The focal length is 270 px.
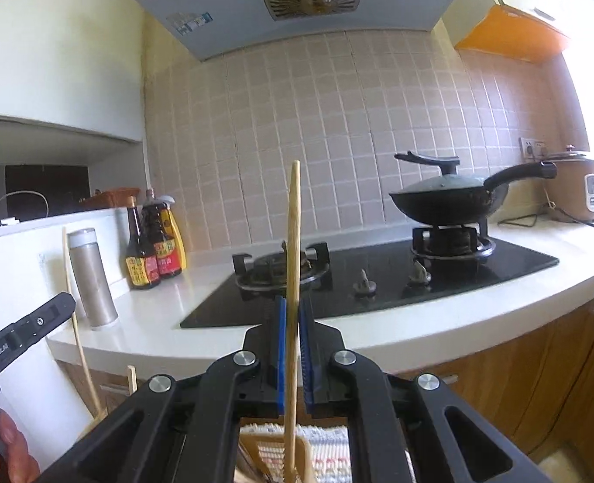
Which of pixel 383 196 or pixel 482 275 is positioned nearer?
pixel 482 275

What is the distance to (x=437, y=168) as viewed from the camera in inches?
31.02

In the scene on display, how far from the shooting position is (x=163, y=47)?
77.4 cm

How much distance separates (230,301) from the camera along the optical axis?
1.608 ft

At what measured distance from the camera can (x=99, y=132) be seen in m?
0.603

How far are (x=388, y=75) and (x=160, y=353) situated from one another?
97.3 centimetres

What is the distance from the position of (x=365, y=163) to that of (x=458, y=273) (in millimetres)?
495

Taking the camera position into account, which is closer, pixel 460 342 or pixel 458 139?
pixel 460 342

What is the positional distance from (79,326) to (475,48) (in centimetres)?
151.1

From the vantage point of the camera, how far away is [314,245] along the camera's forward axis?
598mm

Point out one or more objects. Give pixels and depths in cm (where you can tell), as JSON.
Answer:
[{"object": "woven cloth", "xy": [332, 450], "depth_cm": 24.0}, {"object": "rice cooker", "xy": [573, 187]}, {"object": "steel flask", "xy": [90, 276], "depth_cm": 39.8}, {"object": "utensil holder", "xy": [307, 480]}, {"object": "lidded black pan", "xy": [446, 201], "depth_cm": 46.1}, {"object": "white counter", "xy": [153, 328], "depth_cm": 40.9}]

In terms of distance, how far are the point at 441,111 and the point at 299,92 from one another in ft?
1.614

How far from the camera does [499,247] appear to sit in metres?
0.496

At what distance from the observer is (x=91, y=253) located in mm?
404

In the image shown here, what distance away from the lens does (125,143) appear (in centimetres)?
77.9

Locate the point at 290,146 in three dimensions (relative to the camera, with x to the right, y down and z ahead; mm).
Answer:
(-19, -303, 819)

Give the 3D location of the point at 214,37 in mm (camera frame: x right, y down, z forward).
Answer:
(-264, -664, 660)

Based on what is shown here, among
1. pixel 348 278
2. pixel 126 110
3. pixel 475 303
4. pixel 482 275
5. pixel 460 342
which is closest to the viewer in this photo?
pixel 460 342
